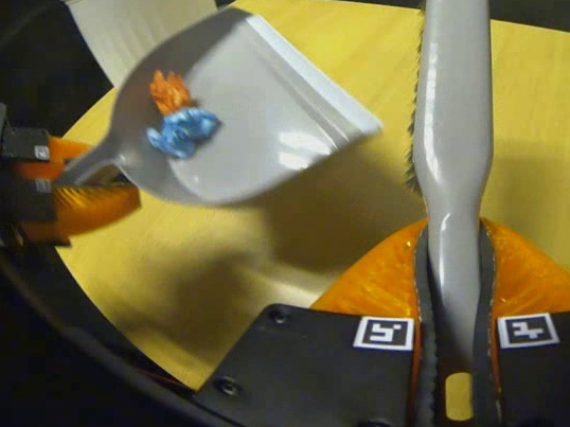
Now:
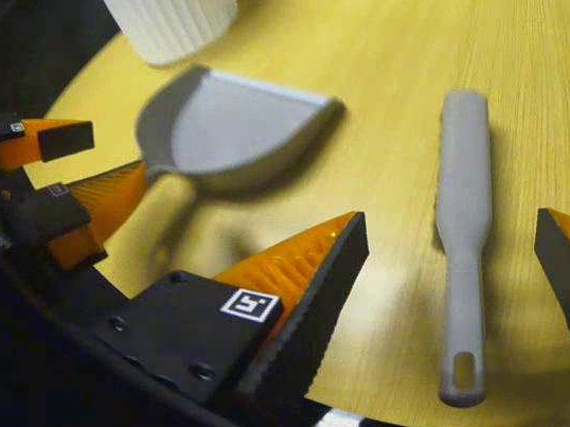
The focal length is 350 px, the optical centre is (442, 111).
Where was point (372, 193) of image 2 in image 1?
hidden
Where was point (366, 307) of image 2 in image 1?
hidden
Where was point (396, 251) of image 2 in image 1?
hidden
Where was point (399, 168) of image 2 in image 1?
hidden
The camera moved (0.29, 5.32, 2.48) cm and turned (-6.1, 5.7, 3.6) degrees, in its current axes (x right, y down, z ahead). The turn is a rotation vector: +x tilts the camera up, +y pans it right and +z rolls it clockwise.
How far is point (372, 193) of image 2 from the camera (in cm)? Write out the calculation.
Same point in image 1: hidden, so can't triangulate
Depth by eye ≈ 20.7 cm
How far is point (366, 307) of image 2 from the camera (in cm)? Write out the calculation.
Same point in image 1: hidden, so can't triangulate
Depth by eye ≈ 15.5 cm
